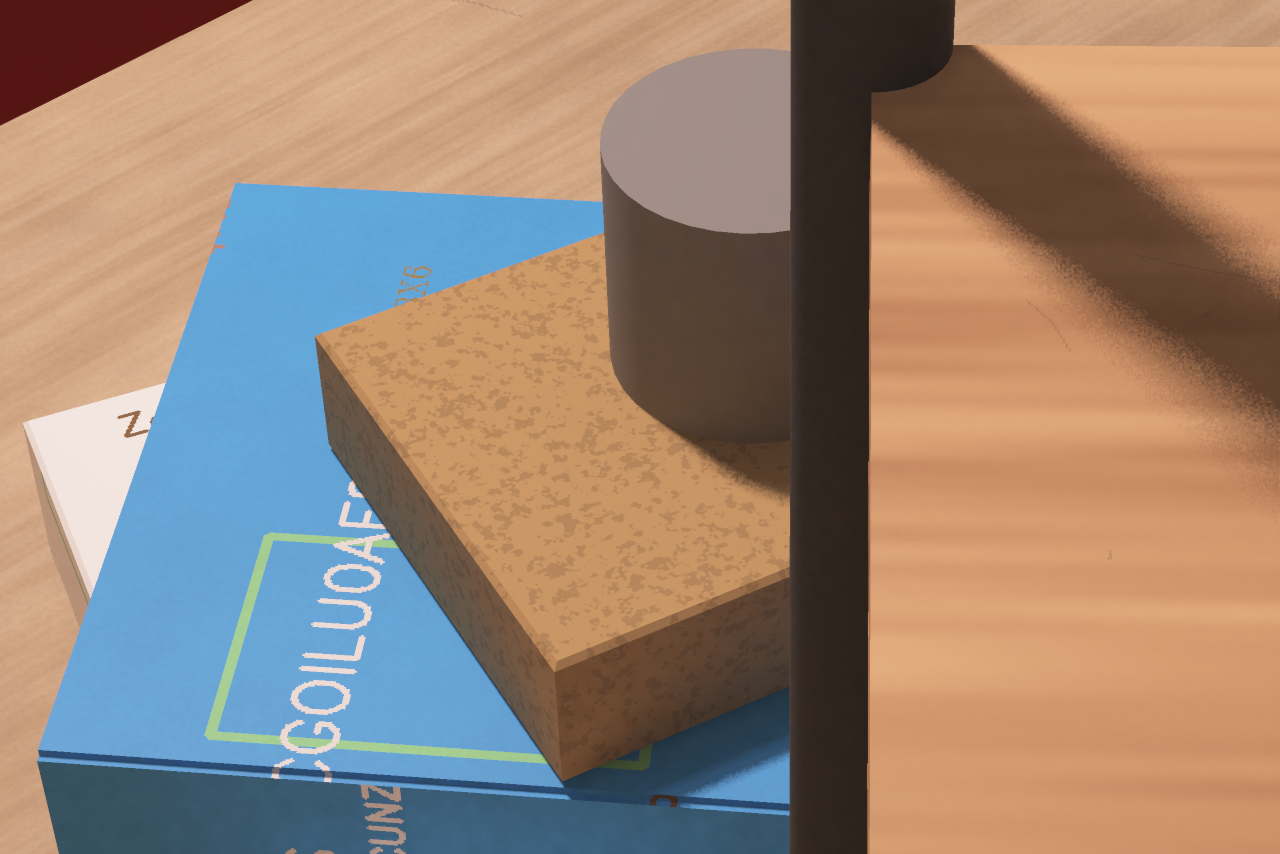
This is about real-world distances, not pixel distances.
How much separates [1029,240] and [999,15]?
38.3 centimetres

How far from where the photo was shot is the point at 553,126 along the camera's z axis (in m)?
0.577

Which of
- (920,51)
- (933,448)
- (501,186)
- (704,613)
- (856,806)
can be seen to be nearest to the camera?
(933,448)

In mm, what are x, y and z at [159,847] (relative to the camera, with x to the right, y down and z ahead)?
(-62, 54, 408)

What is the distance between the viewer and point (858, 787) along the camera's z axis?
0.947 ft

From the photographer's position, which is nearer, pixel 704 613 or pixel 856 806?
pixel 856 806

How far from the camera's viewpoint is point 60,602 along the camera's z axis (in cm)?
49.0

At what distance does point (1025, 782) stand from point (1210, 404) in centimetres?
3.6

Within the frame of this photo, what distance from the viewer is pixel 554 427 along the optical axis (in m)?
0.409

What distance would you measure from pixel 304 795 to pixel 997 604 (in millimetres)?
214

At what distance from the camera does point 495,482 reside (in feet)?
1.319

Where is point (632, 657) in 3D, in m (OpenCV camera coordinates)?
(-0.001, 0.028, 0.384)

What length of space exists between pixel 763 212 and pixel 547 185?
18.2cm

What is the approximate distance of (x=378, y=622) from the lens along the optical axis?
0.414m

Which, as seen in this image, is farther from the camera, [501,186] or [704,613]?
[501,186]

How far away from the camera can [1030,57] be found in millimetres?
239

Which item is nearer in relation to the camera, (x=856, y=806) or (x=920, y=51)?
(x=920, y=51)

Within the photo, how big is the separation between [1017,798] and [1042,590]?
0.017 metres

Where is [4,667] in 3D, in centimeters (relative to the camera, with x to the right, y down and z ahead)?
(-9.6, 3.6, 48.0)

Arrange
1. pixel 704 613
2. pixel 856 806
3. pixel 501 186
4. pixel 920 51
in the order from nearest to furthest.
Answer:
1. pixel 920 51
2. pixel 856 806
3. pixel 704 613
4. pixel 501 186

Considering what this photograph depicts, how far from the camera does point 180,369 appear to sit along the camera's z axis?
0.452 metres

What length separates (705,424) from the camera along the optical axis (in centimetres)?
40.5
